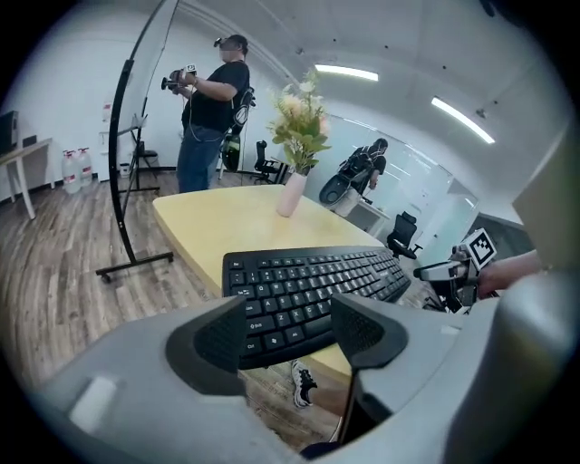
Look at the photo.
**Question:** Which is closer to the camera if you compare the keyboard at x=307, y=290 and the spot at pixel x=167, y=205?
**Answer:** The keyboard at x=307, y=290.

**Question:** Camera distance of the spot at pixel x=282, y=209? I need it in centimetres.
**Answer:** 41.6 cm.

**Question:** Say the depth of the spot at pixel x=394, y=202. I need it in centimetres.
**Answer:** 281.4 cm.

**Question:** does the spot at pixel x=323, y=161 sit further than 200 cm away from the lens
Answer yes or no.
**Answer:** Yes.

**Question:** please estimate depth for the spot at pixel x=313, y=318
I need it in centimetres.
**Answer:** 16.2 cm.

